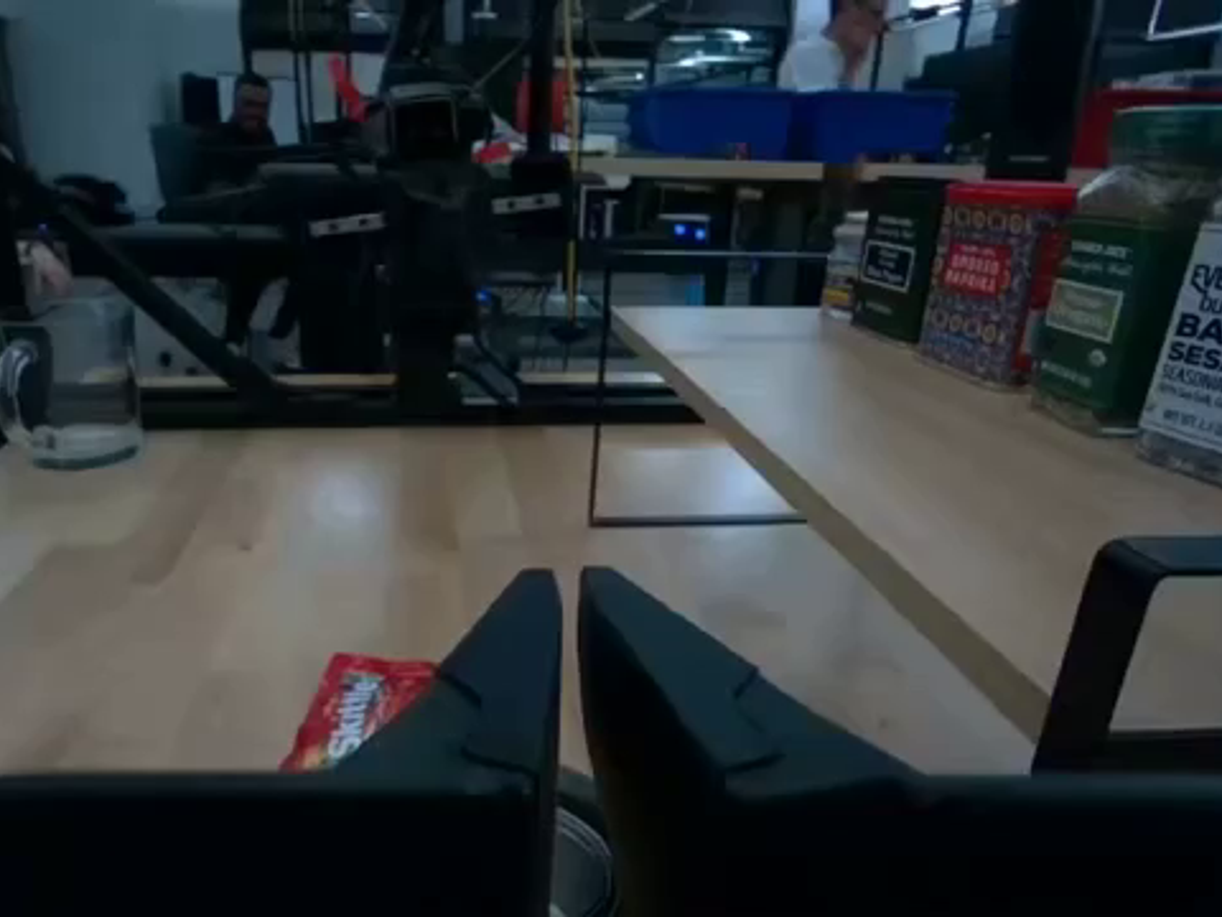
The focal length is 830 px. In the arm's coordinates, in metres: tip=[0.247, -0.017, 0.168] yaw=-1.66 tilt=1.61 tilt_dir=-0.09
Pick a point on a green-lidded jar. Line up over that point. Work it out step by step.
Green-lidded jar: pixel (1179, 149)
Where the gripper would land: below the picture
Error right in the picture ≈ 0.206 m
Error up in the picture ≈ 0.182 m
Picture right, in the arm's axes = (cos(yaw), sin(yaw)) = (cos(-1.66), sin(-1.66)) = (-0.089, -0.996)
Picture up, in the arm's axes = (-sin(yaw), cos(yaw)) = (0.996, -0.089)
Move = error right × picture right + error up × picture up = 0.206 × (-0.089, -0.996) + 0.182 × (0.996, -0.089) = (0.163, -0.221) m
Goal = tip + move = (0.247, -0.017) + (0.163, -0.221) = (0.410, -0.238) m
Length of the move = √(0.163² + (-0.221)²) = 0.275 m
Lined up already (within 0.02 m)? 0.275 ≥ 0.02, so no
